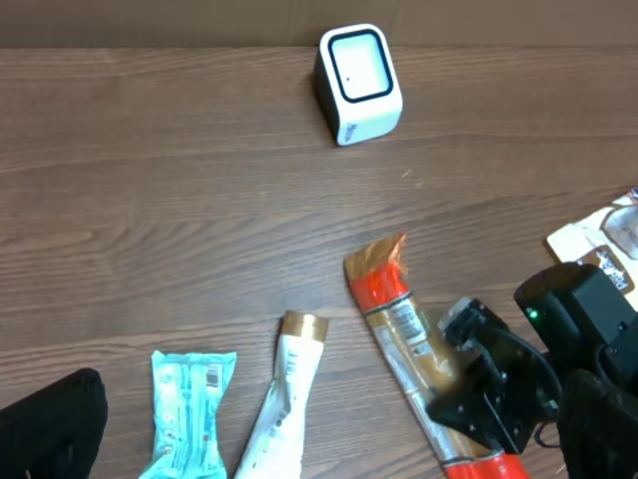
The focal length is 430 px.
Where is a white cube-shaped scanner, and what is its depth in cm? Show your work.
Location: (356, 87)
Opposite edges: (340, 29), (371, 137)
Apparent span = √((371 - 340)² + (137 - 29)²) = 112 px
True span ≈ 13.7 cm
Distance = focal length × true span / apparent span = 430 × 13.7 / 112 = 52.6 cm
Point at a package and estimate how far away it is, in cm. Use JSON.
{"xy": [192, 377], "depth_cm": 43.9}
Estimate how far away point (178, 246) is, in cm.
50.3
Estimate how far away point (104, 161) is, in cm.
51.9
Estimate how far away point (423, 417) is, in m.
0.47
